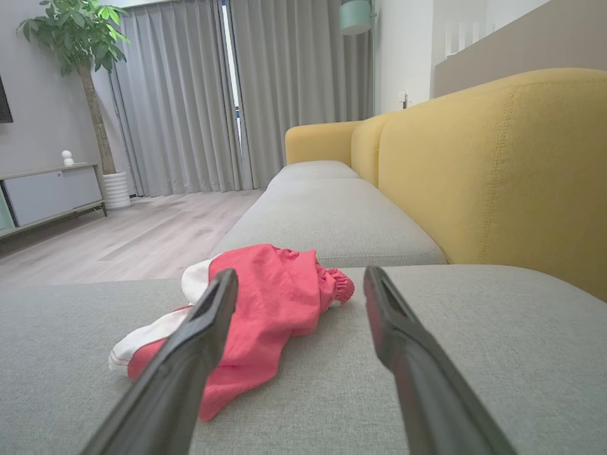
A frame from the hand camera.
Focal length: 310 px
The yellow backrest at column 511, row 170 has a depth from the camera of 2 ft.
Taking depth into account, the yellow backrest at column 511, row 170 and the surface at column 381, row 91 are 9 ft apart.
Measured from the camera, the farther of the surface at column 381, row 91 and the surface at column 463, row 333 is the surface at column 381, row 91.
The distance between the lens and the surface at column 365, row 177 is 6 ft.
